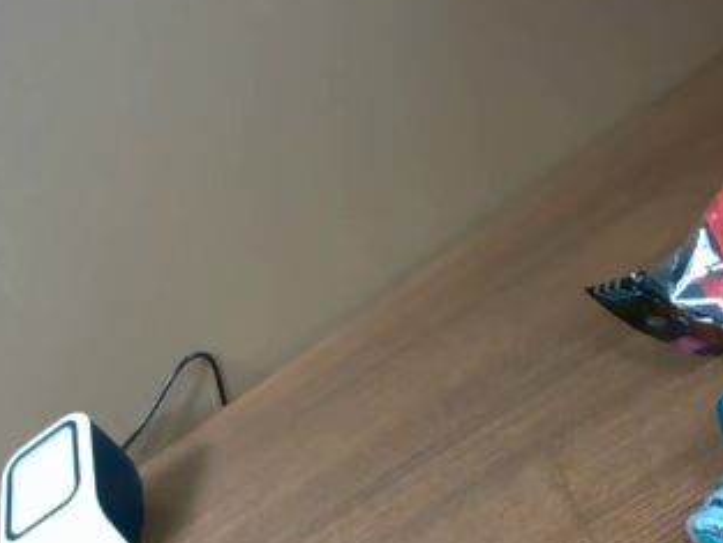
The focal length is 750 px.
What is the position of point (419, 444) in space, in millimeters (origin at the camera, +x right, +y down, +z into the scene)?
(33, 101, 433)

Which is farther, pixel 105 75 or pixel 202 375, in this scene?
pixel 202 375

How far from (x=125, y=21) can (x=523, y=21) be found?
0.30 metres

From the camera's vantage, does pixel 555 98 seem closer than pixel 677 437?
No

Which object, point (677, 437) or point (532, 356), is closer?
point (677, 437)

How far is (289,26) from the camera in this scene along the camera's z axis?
1.876 ft

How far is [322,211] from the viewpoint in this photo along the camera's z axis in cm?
62.1

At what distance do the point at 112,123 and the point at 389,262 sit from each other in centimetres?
24.9

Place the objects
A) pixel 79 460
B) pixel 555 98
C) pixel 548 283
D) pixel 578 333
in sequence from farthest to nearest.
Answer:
pixel 555 98 → pixel 79 460 → pixel 548 283 → pixel 578 333

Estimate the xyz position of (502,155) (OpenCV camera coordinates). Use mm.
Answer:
(116, -95, 628)

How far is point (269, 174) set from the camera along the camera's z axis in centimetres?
60.5

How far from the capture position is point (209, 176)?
0.60 meters

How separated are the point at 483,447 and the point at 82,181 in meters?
0.38

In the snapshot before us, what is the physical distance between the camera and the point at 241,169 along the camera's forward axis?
60.0 centimetres

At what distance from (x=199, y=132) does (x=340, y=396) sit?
232mm

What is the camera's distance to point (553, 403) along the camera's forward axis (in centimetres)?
39.3

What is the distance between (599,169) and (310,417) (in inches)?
11.35

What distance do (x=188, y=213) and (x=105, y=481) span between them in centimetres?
21.7

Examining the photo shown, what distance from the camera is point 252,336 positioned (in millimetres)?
647

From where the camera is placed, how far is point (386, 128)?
23.90 inches

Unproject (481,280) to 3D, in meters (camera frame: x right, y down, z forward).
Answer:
(0.087, 0.007, 0.547)

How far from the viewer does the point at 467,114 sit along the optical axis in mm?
613

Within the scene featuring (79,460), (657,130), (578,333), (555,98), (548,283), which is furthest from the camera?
(555,98)
